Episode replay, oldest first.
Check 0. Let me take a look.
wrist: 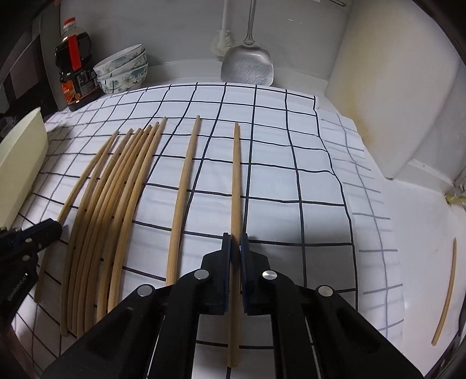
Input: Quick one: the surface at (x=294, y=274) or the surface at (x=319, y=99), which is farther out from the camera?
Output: the surface at (x=319, y=99)
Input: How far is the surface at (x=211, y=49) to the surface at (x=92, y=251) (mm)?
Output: 405 mm
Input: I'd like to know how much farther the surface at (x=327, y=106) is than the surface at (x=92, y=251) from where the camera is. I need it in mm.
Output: 197 mm
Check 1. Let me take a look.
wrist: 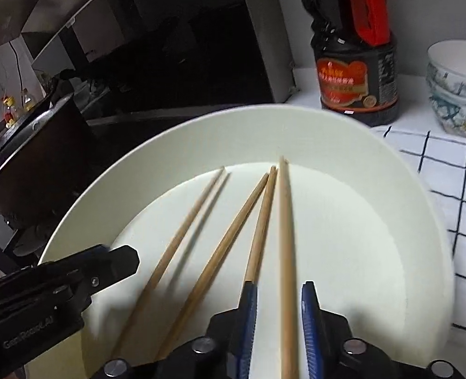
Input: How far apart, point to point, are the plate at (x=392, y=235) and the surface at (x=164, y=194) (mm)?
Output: 221 mm
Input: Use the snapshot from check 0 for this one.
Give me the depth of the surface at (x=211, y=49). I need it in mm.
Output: 281 mm
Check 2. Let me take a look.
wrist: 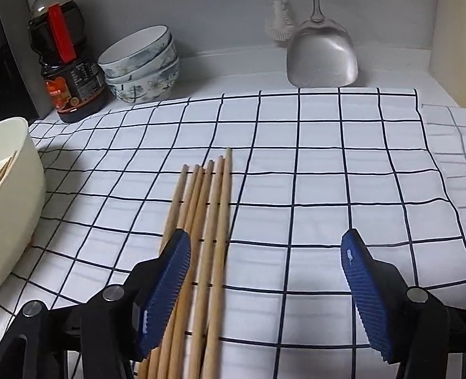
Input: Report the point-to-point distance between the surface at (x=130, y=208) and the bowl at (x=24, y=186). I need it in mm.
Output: 120 mm
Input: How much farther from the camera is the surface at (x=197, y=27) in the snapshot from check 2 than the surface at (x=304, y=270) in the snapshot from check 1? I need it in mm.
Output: 239 mm
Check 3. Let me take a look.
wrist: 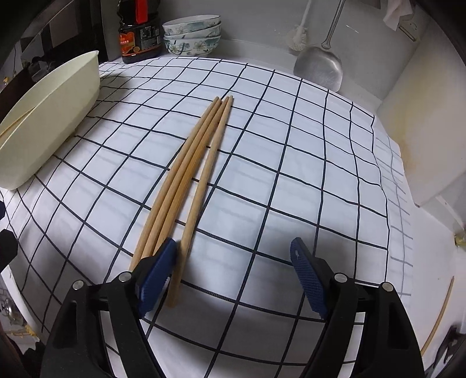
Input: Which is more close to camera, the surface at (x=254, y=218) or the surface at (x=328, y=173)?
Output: the surface at (x=254, y=218)
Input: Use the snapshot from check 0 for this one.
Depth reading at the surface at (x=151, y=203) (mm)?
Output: 142 mm
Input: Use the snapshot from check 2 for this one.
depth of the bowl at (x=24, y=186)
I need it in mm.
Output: 248 mm
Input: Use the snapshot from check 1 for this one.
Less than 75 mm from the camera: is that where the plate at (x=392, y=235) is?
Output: no
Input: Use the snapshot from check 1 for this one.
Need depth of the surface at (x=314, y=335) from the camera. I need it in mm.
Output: 78 mm
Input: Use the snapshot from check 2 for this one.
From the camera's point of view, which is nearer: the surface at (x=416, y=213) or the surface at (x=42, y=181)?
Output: the surface at (x=416, y=213)
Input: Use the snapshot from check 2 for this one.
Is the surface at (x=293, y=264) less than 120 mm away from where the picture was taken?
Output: no
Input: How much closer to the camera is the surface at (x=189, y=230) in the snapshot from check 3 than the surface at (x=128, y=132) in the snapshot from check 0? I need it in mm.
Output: 72 mm
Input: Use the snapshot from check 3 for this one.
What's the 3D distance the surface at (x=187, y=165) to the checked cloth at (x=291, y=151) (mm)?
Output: 106 mm
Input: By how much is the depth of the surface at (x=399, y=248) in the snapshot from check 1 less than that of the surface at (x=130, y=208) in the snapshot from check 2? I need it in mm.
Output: 118 mm
